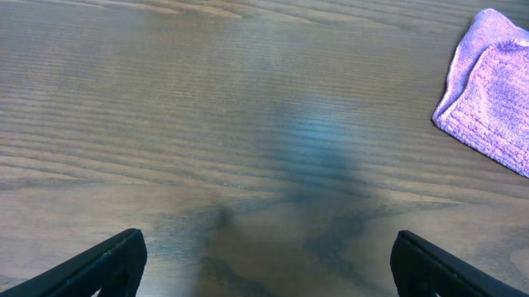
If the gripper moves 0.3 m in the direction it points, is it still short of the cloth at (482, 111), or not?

no

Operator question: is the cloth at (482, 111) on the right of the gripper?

yes

